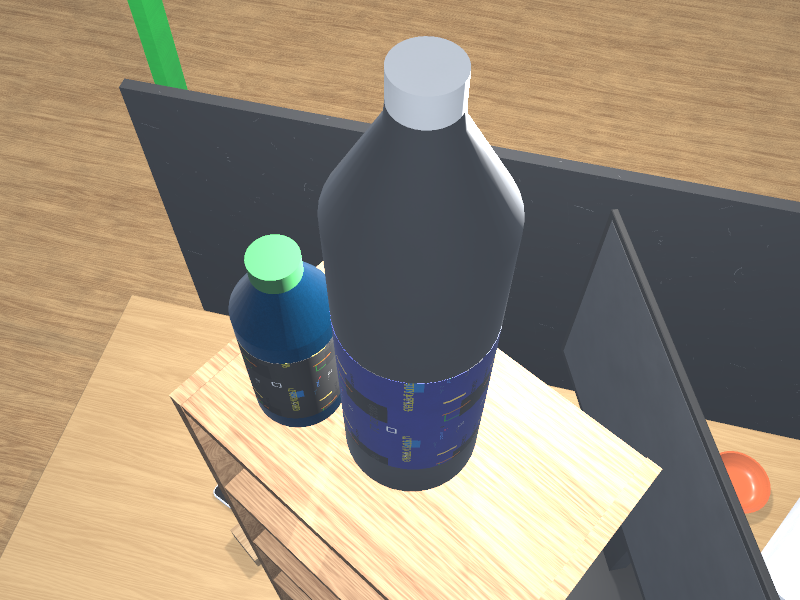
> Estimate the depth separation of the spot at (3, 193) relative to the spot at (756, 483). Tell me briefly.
About 49.3 inches further away.
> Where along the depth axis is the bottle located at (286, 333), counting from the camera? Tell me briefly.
Depth: 17.5 inches.
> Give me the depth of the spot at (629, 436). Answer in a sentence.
The depth is 37.4 inches.
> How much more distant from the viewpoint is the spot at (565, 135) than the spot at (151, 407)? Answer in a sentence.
My estimate is 52.2 inches.
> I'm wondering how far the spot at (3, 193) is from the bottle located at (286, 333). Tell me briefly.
Approximately 92.2 inches.
